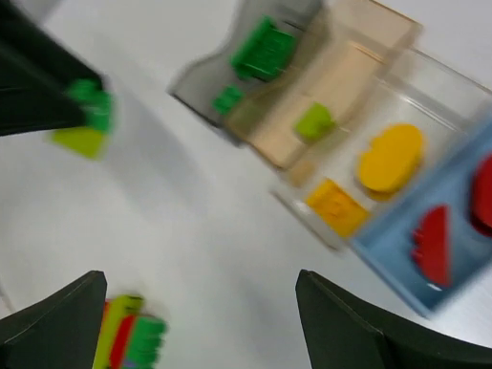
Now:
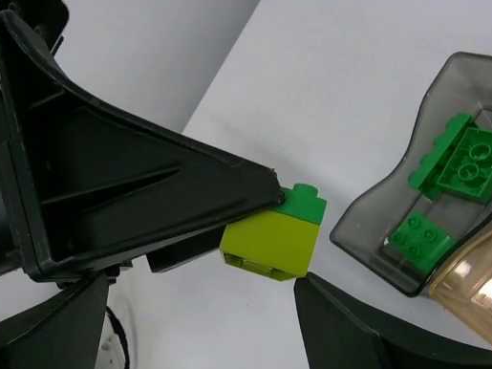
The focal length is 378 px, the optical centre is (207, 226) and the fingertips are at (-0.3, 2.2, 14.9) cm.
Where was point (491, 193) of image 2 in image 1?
[276, 74]
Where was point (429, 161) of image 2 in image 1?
[243, 48]
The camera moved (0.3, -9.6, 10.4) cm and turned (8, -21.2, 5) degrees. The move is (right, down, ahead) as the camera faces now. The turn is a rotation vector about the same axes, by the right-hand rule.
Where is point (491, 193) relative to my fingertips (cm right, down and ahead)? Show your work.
Same point in image 1: (276, 74)
Lens distortion: small
Corrected for the turn = (276, 74) rotated by (-8, 21.2, -5) degrees = (417, 104)
Shift in y = 104 - 193 = -89 px
Pixels from centre = 104 - 226 = -122 px
Depth = (focal length * move down - pixels from centre * move ahead) / shift = (378 * (-9.6) - (-122) * 10.4) / (-89) = (-3628.8 - (-1268.8)) / (-89) = -2360 / (-89) = 26.5 cm
Right of the camera ≈ 20.3 cm
Down from the camera ≈ -2.3 cm
From the fingertips = (right, down, depth) - fingertips = (20.3, -2.3, 26.5) - (-0.3, 2.2, 14.9) = (20.6, -4.5, 11.6) cm
Between the fingers? no
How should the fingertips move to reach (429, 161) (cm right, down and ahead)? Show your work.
Same point in image 1: (243, 48)
Lens distortion: small
Corrected for the turn = (243, 48) rotated by (-8, 21.2, -5) degrees = (375, 86)
Shift in y = 86 - 161 = -75 px
Pixels from centre = 86 - 226 = -140 px
Depth = (focal length * move down - pixels from centre * move ahead) / shift = (378 * (-9.6) - (-140) * 10.4) / (-75) = (-3628.8 - (-1456)) / (-75) = -2172.8 / (-75) = 29.0 cm
Right of the camera ≈ 17.3 cm
Down from the camera ≈ -5.1 cm
From the fingertips = (right, down, depth) - fingertips = (17.3, -5.1, 29.0) - (-0.3, 2.2, 14.9) = (17.6, -7.3, 14.1) cm
Between the fingers? no
